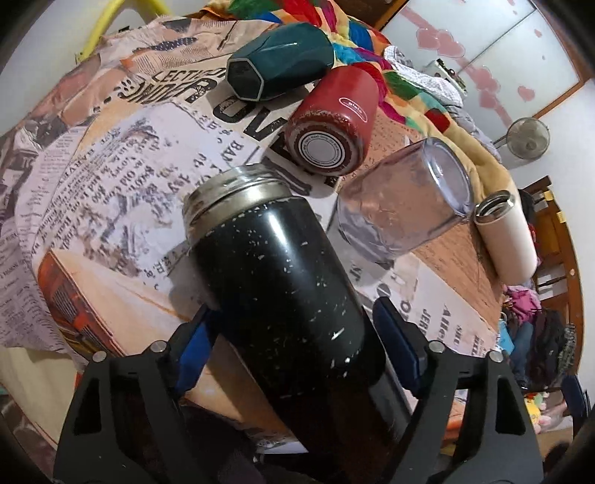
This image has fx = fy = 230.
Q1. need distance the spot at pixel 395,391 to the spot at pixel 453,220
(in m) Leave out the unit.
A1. 0.100

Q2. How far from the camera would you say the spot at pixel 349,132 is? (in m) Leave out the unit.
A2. 0.127

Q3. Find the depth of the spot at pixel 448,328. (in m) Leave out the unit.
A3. 0.187

